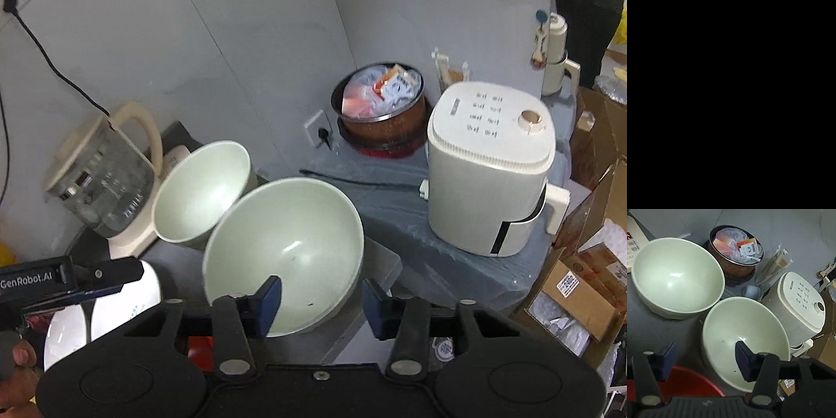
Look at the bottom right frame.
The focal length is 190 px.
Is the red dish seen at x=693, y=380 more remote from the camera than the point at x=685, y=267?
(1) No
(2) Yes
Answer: 1
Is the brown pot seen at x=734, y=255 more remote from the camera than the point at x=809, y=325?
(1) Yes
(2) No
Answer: 1
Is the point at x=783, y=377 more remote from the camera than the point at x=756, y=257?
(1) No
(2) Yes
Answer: 1
